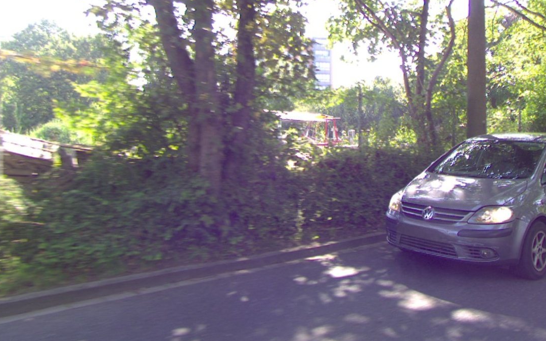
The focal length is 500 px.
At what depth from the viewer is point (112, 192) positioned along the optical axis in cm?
619

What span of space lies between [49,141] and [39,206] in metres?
0.86

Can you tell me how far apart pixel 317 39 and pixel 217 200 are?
3.15 metres

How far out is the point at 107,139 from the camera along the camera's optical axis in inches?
246

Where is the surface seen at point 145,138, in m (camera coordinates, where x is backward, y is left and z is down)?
(-6.73, 1.70, -0.41)

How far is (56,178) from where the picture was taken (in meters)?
6.01

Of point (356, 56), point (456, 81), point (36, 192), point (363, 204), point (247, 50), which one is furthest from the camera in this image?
point (356, 56)

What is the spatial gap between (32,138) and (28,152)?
0.81 feet

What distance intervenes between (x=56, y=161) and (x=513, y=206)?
5.30 m

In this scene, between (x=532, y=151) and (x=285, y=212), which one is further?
(x=532, y=151)

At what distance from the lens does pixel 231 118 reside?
5.77 metres

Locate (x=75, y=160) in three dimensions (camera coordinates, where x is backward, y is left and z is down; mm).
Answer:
(-6492, 2526, -127)

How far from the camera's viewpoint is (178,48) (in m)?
6.21

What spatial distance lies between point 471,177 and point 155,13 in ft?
13.5

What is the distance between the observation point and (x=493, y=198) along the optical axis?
5.26 meters

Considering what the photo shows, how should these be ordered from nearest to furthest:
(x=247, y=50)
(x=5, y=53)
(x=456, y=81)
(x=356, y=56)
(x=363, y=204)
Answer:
(x=5, y=53), (x=247, y=50), (x=363, y=204), (x=456, y=81), (x=356, y=56)

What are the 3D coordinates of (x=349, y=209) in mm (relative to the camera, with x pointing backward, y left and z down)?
(-7490, -1142, 565)

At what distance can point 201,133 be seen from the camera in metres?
6.12

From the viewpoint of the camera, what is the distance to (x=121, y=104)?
674 centimetres

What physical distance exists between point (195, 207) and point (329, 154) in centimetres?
308

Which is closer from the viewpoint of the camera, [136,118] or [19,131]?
[19,131]

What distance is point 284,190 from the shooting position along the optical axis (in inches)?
296

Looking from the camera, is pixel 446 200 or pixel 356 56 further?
pixel 356 56
